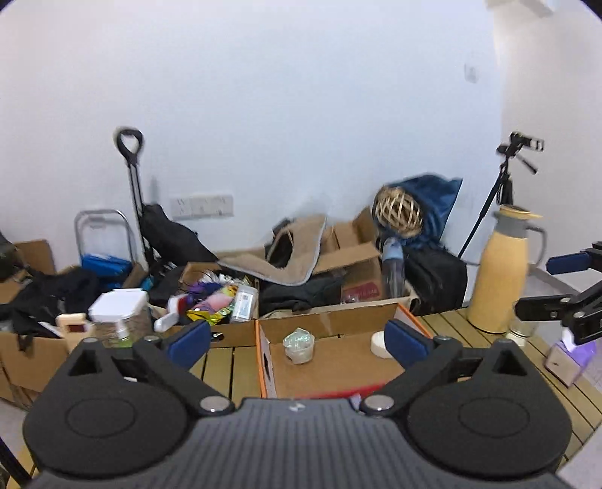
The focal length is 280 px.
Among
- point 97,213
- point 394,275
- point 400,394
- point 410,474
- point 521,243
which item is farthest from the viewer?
point 97,213

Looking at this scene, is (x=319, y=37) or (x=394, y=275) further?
(x=319, y=37)

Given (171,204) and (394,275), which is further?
(171,204)

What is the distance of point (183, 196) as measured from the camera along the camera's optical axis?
3.346 feet

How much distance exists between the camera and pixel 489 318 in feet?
1.816

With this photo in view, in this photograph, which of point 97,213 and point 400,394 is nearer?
point 400,394

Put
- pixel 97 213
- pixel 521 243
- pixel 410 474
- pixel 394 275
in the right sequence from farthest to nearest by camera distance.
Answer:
1. pixel 97 213
2. pixel 394 275
3. pixel 521 243
4. pixel 410 474

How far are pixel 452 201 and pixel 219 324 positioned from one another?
938 millimetres

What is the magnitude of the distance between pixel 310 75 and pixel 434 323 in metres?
0.958

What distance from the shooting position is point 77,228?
0.954 metres

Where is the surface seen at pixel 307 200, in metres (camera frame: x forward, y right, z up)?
(1.097, 0.035, 0.207)

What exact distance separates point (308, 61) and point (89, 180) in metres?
1.016

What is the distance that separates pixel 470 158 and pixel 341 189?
698mm

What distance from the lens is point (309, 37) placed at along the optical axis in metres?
0.870

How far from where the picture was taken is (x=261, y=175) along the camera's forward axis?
104.1cm

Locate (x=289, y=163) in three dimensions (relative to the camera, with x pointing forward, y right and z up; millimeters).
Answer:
(1039, -34, 345)

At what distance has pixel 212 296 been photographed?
641 mm

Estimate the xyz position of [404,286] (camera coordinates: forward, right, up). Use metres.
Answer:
(0.769, 0.307, -0.097)

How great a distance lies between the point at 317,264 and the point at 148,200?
738 millimetres

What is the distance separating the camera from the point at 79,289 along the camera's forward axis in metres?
0.703

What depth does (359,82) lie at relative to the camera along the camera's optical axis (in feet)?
3.154

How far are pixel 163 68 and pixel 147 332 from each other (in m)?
0.954

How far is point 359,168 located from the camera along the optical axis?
108.2 cm
